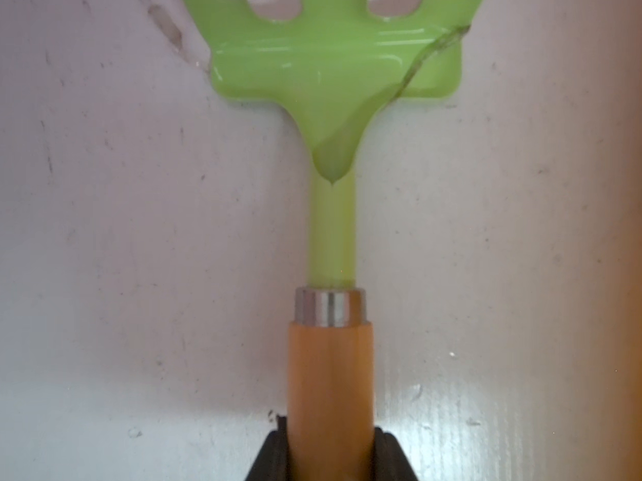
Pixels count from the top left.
1. Is pixel (17, 446) less than 50 mm away from where the picture was taken?
Options: No | Yes
No
2. Report the depth value at the tabletop @ (46, 274).
Options: 206 mm | 115 mm | 65 mm | 36 mm
115 mm
3. If I'm looking through this camera, how far away is pixel (148, 438)?
Options: 57 mm | 28 mm | 238 mm | 117 mm
117 mm
